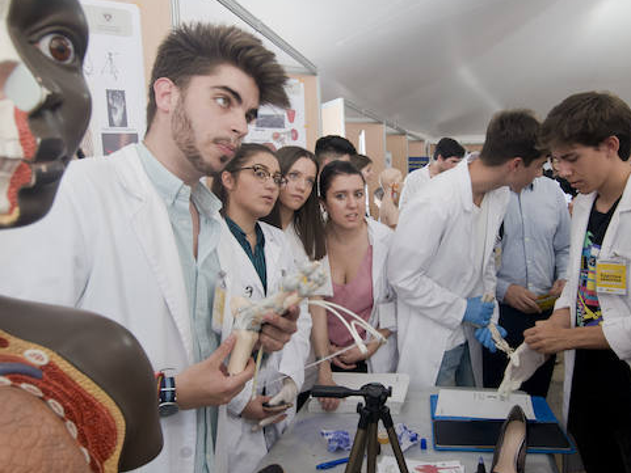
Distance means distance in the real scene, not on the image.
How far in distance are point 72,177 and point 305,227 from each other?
146 cm

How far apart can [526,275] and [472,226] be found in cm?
77

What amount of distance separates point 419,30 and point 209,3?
165 inches

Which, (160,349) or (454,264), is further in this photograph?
(454,264)

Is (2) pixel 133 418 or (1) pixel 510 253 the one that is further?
(1) pixel 510 253

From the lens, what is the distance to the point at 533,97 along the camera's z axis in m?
11.9

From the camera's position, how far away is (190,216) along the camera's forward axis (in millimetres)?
1324

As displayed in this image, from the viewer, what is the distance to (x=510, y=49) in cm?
907

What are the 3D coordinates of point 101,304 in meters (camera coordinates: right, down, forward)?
(-0.40, 0.13, 1.05)

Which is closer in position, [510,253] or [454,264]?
[454,264]

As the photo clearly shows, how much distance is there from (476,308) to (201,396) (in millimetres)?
1611

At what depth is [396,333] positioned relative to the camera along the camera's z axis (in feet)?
8.25

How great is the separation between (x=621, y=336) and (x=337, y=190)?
1.32 metres

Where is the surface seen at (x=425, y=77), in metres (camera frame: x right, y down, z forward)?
(1.91, -2.73, 8.85)

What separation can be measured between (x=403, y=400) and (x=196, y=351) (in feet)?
3.03

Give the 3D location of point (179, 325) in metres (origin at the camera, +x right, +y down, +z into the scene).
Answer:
(-0.28, 0.19, 1.13)

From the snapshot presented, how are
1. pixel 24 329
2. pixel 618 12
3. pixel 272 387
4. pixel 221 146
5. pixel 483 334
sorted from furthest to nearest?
pixel 618 12 → pixel 483 334 → pixel 272 387 → pixel 221 146 → pixel 24 329

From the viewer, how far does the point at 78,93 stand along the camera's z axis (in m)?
0.53

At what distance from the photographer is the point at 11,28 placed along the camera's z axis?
0.48m

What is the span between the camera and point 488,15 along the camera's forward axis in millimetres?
6586

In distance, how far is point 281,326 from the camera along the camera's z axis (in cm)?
105

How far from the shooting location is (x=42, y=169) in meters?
0.49

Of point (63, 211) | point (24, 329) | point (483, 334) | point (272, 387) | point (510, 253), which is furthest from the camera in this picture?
point (510, 253)
